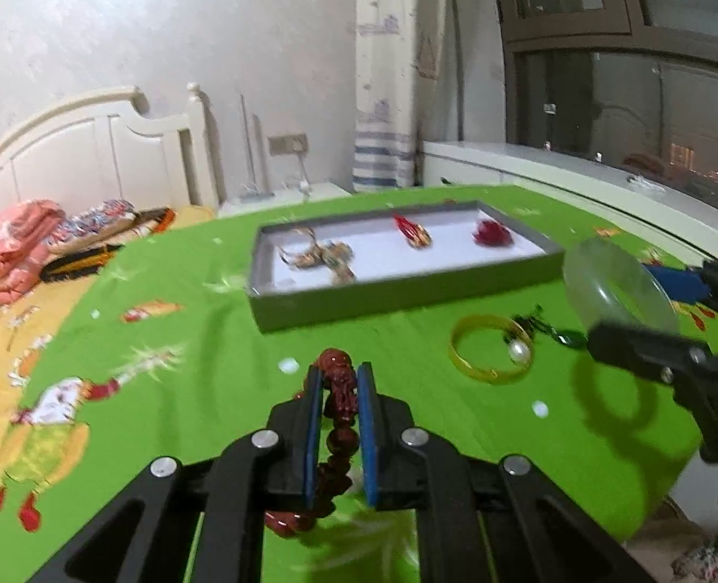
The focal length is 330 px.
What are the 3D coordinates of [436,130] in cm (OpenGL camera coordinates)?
(27.0, 54.8, -102.2)

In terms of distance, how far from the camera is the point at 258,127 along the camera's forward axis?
1.273 meters

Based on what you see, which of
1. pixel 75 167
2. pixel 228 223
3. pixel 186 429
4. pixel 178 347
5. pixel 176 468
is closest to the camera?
pixel 176 468

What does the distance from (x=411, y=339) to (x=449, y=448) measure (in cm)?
15.8

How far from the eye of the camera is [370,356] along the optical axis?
217 millimetres

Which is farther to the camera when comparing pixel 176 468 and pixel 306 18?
pixel 306 18

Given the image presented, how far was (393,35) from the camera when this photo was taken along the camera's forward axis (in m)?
0.962

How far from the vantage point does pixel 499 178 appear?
2.343ft

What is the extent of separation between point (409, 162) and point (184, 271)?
873 mm

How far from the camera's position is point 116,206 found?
918mm

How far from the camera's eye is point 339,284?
23.5 centimetres

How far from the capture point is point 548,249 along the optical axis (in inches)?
11.83

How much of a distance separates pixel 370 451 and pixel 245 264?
313mm

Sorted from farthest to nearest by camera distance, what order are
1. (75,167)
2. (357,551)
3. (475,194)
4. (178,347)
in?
(75,167)
(475,194)
(178,347)
(357,551)

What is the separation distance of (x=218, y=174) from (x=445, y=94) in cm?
99.3

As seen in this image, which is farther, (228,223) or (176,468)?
(228,223)

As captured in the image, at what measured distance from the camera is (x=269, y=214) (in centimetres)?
52.2

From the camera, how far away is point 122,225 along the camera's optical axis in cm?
90.4

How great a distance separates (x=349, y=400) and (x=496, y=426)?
3.85 inches

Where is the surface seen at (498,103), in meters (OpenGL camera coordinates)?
(0.544, 0.716, -1.041)

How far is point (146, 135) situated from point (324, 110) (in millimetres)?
797

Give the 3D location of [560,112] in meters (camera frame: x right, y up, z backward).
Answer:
(0.718, 0.627, -0.882)

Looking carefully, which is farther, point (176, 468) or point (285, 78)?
point (285, 78)
